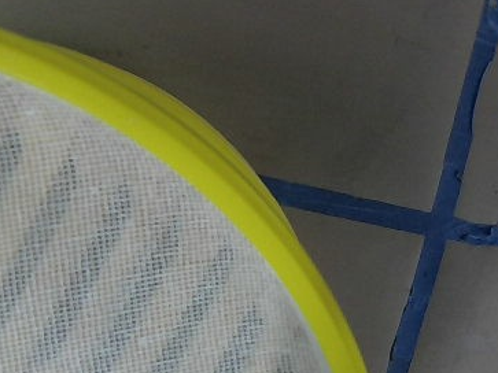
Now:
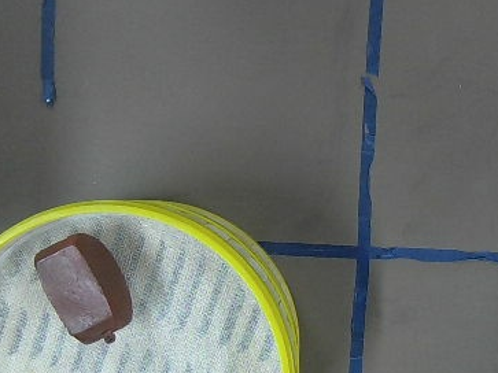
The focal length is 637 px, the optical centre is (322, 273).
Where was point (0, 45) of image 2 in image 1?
out of view
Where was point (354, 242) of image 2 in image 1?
[427, 205]
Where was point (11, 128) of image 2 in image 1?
out of view
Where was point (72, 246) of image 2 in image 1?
out of view
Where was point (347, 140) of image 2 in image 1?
[456, 12]
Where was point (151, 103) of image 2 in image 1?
out of view
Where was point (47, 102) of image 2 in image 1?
out of view
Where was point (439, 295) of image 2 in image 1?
out of view
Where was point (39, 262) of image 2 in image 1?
out of view
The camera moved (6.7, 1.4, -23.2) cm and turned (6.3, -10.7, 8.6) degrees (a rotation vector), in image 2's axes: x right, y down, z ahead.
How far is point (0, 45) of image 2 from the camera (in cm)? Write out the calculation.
In image 1: out of view, so can't triangulate
Depth ≈ 46.9 cm
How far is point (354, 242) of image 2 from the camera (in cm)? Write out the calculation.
In image 1: (427, 205)
Lens distortion: small
With the camera's turn undone = (427, 205) rotated by (-6.3, 10.7, -8.6) degrees = (546, 249)
Shift in x = 546 − 354 = 192 px
Pixels from centre = 546 − 322 = 224 px
Depth = (focal length × move right − pixels from centre × move ahead) ÷ shift = (637 × 6.7 − 224 × (-23.2)) ÷ 192 = (4267.9 − (-5196.8)) ÷ 192 = 9464.7 ÷ 192 = 49.3 cm
